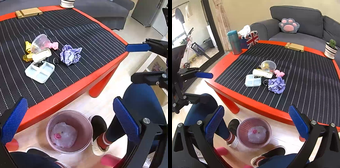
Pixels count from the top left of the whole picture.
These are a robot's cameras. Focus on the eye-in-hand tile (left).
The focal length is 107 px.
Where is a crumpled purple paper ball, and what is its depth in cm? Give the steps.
Pixel: (71, 55)
Edge pixels: (60, 53), (80, 58)
Apparent size = sqrt((80 - 60)^2 + (58 - 53)^2) = 21 px
Real size: about 5.8 cm
Depth = focal length * real size / apparent size = 107 * 5.8 / 21 = 29.6 cm
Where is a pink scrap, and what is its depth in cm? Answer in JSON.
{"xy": [54, 45], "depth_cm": 31.3}
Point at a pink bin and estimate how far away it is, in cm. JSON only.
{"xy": [69, 132], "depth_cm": 54.8}
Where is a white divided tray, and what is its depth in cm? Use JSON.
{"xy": [40, 72], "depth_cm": 24.3}
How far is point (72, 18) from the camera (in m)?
0.504
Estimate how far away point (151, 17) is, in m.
2.430
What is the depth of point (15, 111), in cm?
8.4
